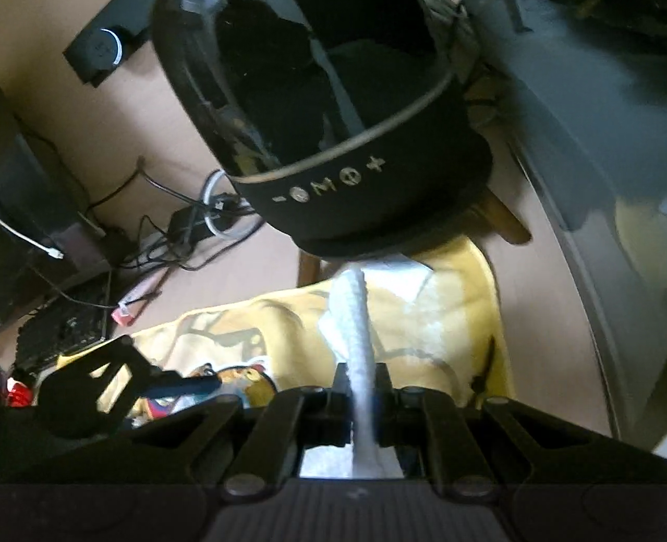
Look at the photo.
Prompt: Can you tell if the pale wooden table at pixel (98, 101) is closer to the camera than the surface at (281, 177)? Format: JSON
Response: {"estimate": false}

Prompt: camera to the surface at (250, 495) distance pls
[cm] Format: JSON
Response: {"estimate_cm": 5.0}

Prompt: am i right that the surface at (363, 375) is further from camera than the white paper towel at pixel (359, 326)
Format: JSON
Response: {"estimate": false}

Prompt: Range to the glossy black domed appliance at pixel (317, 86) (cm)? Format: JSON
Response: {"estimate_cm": 21.4}

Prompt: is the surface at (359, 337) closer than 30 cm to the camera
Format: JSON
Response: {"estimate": true}

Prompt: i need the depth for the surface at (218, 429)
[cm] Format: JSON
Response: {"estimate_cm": 7.4}

